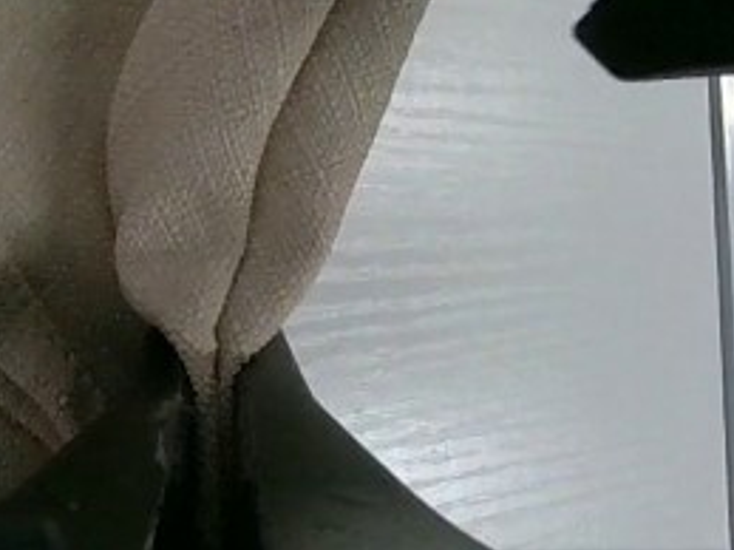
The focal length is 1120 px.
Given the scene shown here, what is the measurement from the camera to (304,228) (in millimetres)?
130

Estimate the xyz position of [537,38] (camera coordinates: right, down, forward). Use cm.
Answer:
(3.4, -4.9, 23.0)

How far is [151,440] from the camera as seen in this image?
9.9cm

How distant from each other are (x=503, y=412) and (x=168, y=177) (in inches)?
4.33

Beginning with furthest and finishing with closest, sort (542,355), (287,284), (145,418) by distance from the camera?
1. (542,355)
2. (287,284)
3. (145,418)

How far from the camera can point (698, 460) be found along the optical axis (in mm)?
278

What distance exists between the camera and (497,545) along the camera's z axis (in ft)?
0.714

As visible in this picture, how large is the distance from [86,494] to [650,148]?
0.204 m

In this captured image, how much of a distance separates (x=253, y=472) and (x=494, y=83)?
5.50 inches

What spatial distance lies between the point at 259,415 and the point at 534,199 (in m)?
0.131

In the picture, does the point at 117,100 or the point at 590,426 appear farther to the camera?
the point at 590,426

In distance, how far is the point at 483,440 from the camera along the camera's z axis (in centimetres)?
21.2

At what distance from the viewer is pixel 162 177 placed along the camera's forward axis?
126 millimetres

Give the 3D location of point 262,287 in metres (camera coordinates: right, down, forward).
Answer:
(-0.012, 0.001, 0.129)

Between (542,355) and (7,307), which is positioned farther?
(542,355)

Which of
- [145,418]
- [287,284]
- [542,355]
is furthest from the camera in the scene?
[542,355]

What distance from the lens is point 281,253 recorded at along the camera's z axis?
0.129 meters

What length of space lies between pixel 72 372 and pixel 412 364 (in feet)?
0.243

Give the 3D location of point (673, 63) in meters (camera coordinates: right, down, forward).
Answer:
(0.043, -0.030, 0.163)

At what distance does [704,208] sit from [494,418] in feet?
0.336

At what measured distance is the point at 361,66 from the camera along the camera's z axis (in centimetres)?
13.4

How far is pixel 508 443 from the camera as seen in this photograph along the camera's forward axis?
0.219 m
